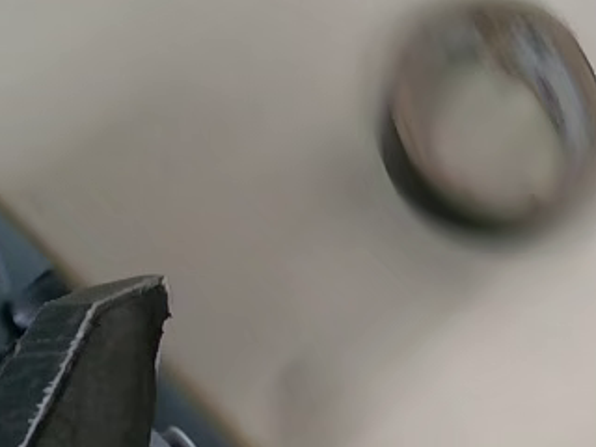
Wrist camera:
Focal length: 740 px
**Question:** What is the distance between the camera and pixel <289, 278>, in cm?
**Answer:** Around 15.7cm.

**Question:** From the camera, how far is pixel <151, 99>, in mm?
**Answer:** Around 175mm.

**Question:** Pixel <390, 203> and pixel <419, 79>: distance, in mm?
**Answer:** Around 31mm.

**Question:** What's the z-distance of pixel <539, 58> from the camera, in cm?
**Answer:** Around 17.8cm.

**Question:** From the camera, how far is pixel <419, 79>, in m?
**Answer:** Around 0.172m.

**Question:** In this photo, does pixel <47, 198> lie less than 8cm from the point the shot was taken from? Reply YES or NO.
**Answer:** NO.

